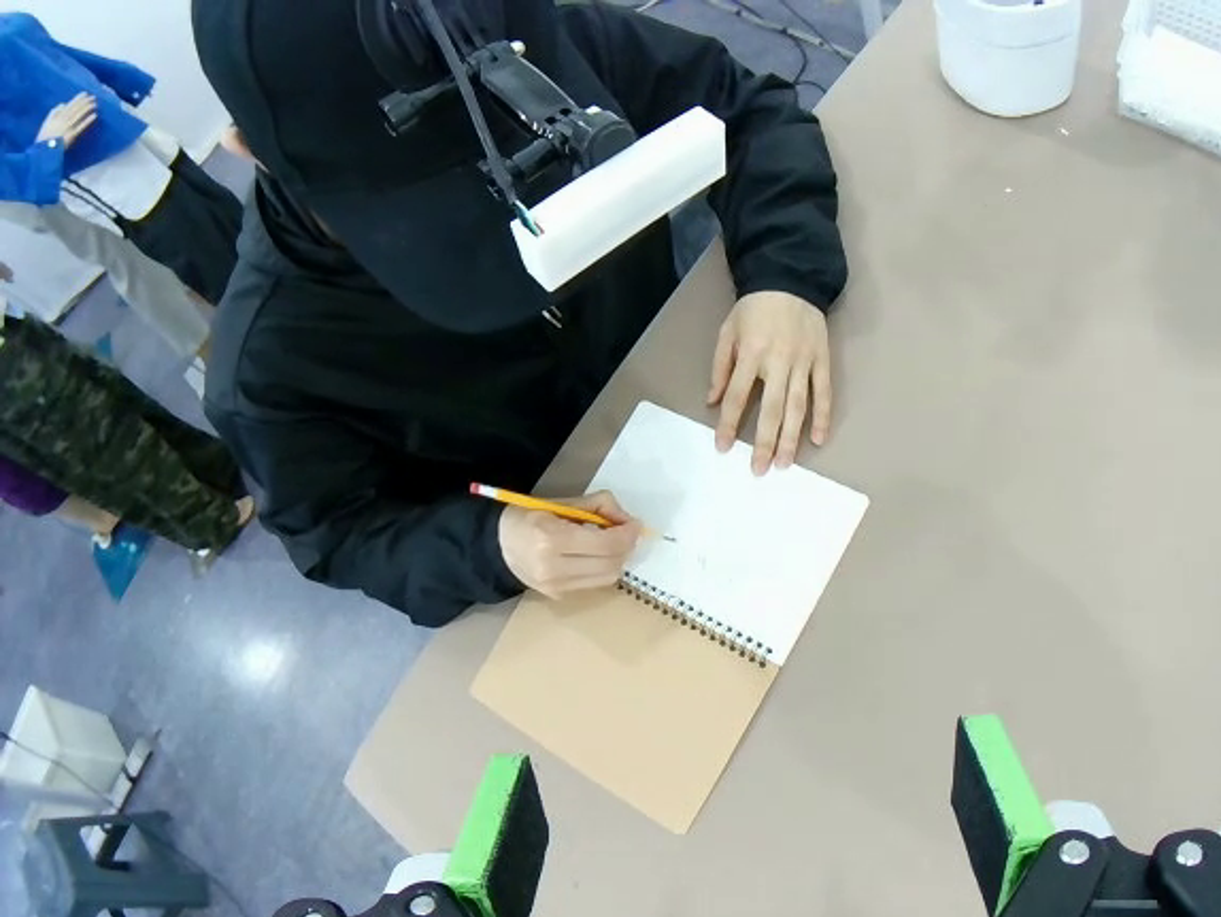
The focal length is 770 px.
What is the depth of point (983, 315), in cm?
57.6
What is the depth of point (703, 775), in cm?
52.4
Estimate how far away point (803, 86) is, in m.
1.87
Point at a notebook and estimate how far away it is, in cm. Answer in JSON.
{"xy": [641, 679], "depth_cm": 56.0}
